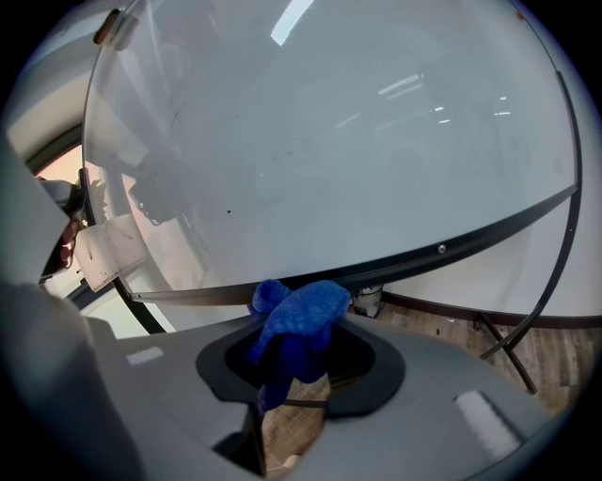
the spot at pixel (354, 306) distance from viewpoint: 36.3 inches.
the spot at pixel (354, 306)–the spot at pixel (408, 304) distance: 15.3 inches.
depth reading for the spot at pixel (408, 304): 31.3 inches.
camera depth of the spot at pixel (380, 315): 33.3 inches.
